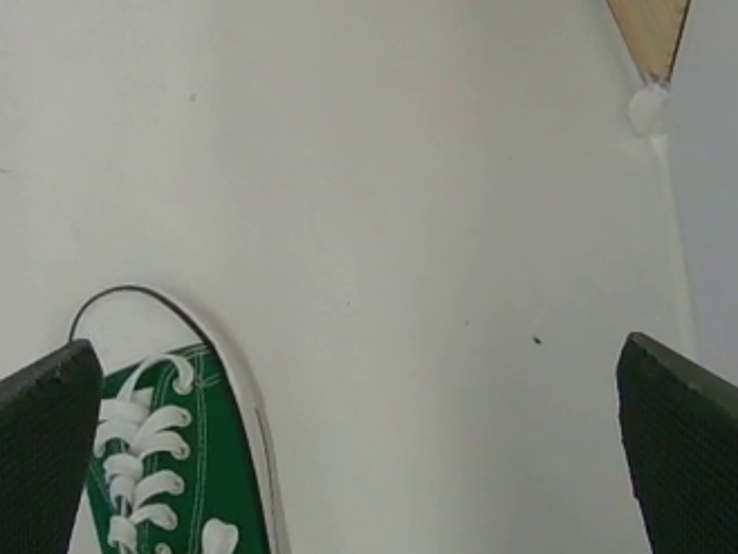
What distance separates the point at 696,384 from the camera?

11.9 cm

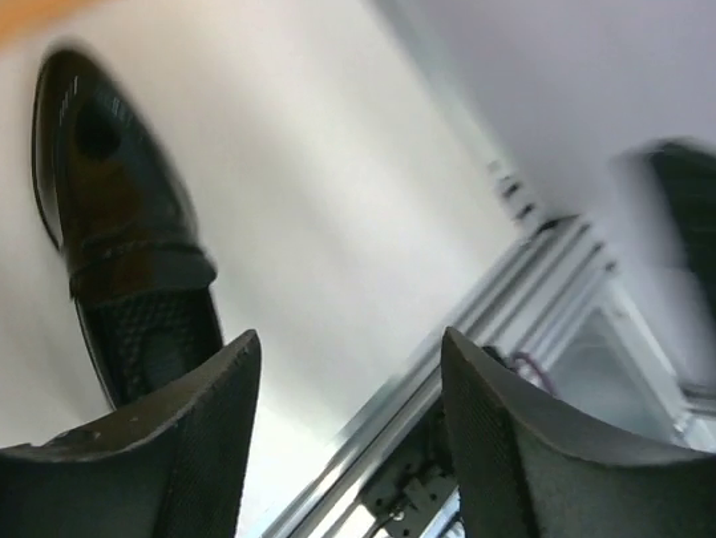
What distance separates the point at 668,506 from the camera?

4.6 cm

